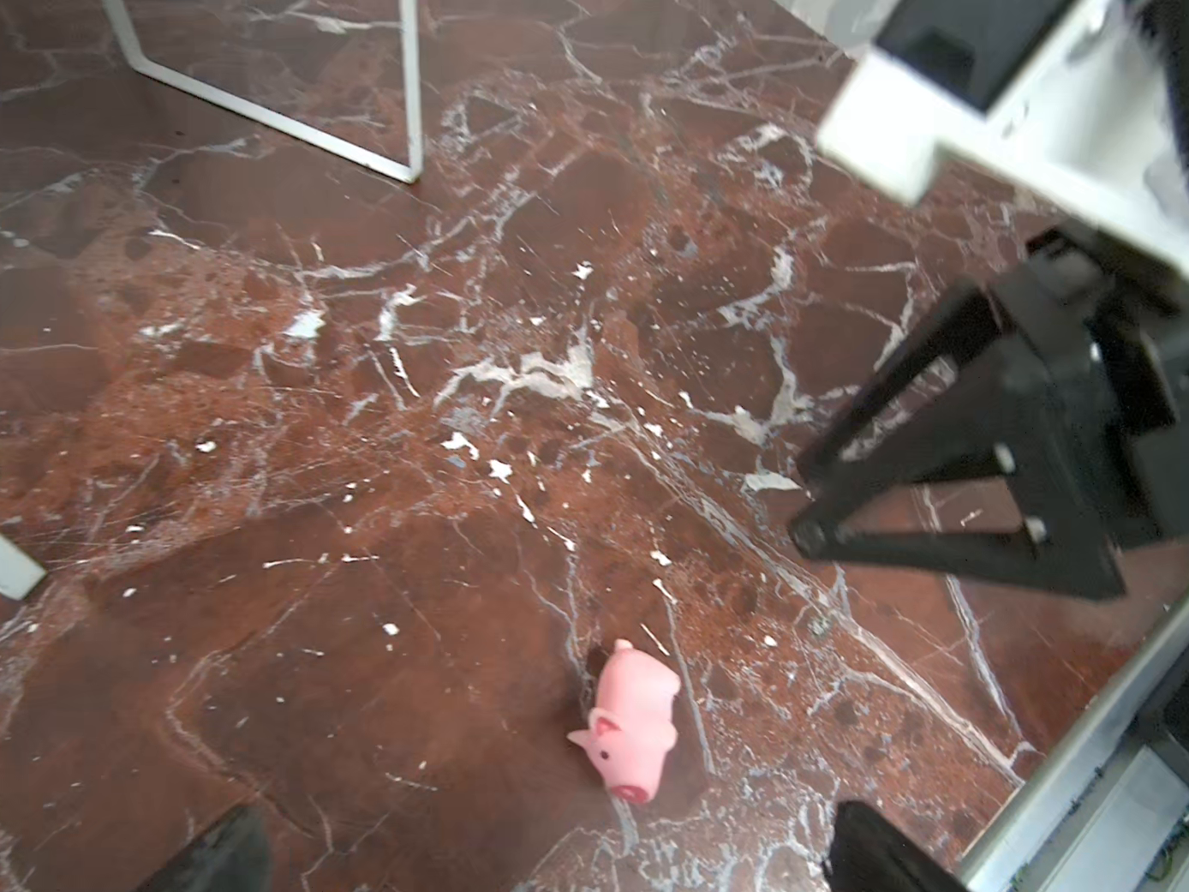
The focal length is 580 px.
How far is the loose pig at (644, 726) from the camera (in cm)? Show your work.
Actual size: about 3.1 cm
Opposite edges: (588, 710), (679, 736)
Apparent size = sqrt((679 - 588)^2 + (736 - 710)^2) = 95 px
Depth = focal length * actual size / apparent size = 580 * 3.1 / 95 = 18.9 cm
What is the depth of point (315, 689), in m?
0.210
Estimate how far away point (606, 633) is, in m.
0.236
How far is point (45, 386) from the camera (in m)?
0.254
